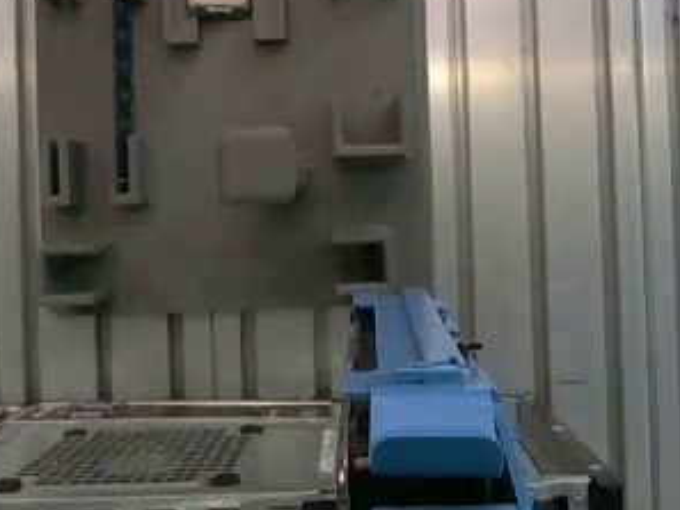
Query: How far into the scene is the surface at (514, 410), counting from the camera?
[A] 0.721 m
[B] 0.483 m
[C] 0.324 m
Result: B
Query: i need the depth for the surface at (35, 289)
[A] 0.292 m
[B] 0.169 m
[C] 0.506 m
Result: C
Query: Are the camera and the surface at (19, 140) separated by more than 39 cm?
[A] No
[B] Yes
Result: B
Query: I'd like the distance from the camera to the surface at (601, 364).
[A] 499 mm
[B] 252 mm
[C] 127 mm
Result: A
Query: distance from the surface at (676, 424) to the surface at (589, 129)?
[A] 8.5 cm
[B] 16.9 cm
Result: B
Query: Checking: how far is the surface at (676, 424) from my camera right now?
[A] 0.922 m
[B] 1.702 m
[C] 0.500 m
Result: C
